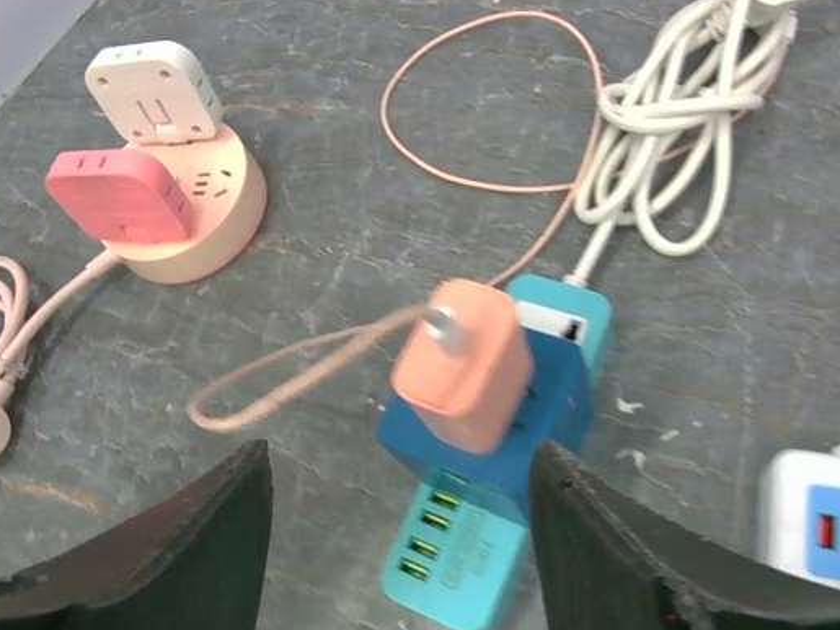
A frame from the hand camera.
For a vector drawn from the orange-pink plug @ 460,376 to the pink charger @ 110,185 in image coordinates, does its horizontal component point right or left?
left
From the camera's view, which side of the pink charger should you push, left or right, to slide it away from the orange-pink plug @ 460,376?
right
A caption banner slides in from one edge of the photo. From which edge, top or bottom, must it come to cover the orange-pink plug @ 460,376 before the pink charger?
bottom
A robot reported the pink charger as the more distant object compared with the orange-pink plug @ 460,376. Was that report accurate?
yes
